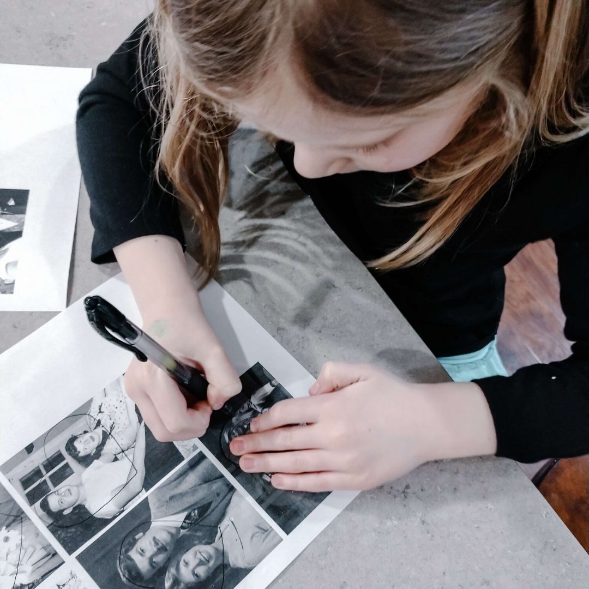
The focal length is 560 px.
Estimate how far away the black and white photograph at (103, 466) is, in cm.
43.2
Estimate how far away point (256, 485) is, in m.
0.446
